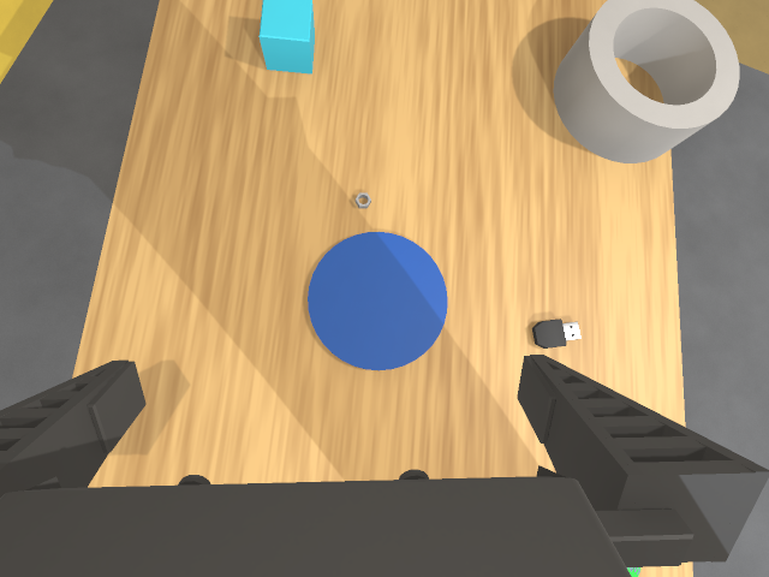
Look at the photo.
**Question:** how far the coaster seen at (377, 301) from gripper fingers
In m, please. Roughly is fine.
**Answer:** 0.16

**Question:** Looking at the gripper, is the roll of tape seen at (667, 55) off to its left or its right?
**Answer:** right

**Question:** In 3D, how far are the fingertips from the nut seen at (363, 196) (m)? Roughly is fine.
**Answer:** 0.20

**Question:** distance left right from fingers to the USB stick seen at (554, 333) (m)? Roughly is fine. Use signs: + is left.
**Answer:** -0.14

